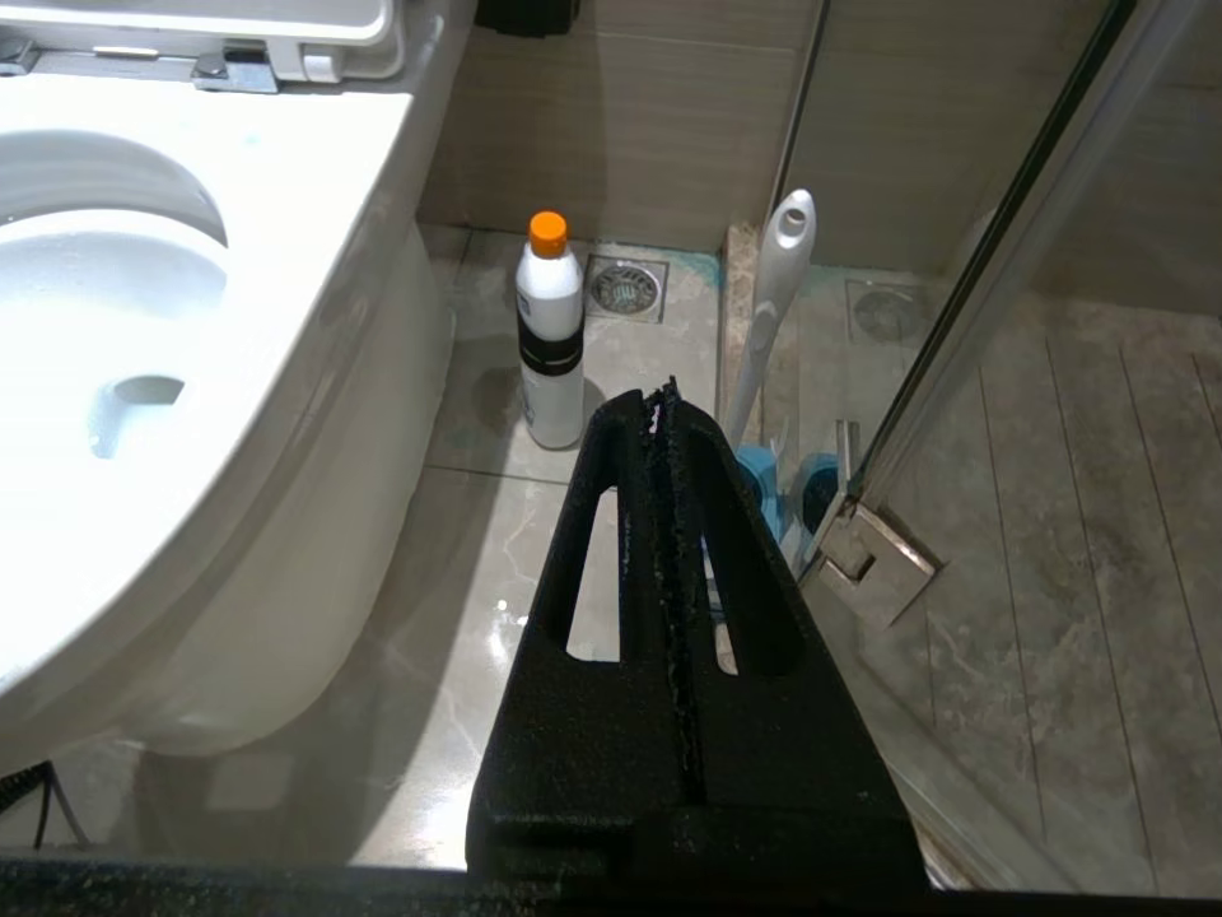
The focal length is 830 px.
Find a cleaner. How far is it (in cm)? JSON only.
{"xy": [550, 333], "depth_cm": 74.7}
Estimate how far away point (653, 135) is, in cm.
92.9
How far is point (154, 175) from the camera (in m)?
0.556
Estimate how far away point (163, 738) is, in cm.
67.7
